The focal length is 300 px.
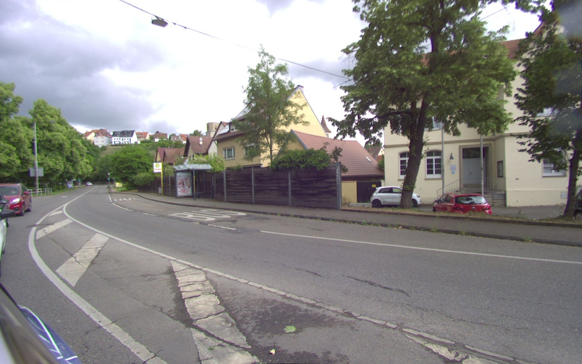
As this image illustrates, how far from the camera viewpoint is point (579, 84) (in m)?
7.64

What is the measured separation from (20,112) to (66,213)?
2815cm

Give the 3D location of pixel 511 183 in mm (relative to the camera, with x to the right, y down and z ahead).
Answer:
(14567, 166, 19542)

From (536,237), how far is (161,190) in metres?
31.5

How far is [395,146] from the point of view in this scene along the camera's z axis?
2446 centimetres

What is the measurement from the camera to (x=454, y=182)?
23.0 m

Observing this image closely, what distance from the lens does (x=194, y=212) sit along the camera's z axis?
1579 cm

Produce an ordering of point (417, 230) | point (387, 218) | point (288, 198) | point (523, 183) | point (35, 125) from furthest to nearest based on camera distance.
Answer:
point (35, 125), point (523, 183), point (288, 198), point (387, 218), point (417, 230)

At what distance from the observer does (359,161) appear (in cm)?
3468

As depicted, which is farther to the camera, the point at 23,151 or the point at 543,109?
the point at 23,151

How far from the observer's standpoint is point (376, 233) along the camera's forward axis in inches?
336

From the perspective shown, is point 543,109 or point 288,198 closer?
point 543,109

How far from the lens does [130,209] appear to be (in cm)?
1967

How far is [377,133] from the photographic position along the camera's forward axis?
53.2 ft

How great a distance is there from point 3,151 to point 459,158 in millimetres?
45167

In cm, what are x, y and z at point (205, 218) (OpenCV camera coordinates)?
(-352, 159, 1310)

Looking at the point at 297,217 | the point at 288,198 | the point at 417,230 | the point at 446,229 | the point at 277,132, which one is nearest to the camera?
the point at 446,229

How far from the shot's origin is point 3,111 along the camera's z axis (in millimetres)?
34135

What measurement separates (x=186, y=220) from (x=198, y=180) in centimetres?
1330

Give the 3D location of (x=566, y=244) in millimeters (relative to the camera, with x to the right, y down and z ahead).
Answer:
(6052, 1331, 6541)

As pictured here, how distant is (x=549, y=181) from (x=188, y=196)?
86.0 ft

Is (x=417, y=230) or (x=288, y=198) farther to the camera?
(x=288, y=198)

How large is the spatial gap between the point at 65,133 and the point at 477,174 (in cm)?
6068
